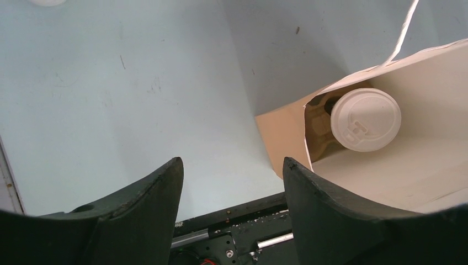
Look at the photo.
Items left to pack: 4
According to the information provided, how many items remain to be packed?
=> 4 items.
To pick up the object at pixel 365,118, how wide is it across (centimetres)? Roughly is fine.
=> approximately 9 centimetres
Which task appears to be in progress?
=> Possibly handling a white-topped item in a cardboard container.
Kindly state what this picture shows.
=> The picture shows a dark two-fingered gripper above a pale surface, beside an open cardboard container that holds a round, white-topped object.
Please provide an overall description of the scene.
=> A pale grey-blue surface is viewed from above, with the two dark fingers of a gripper at the lower edge of the photo. To the right stands an open cardboard container, brown on the outside and pale on the inside, holding a round object with a white top. Below the edge of the surface, a dark area with some metallic parts is visible.
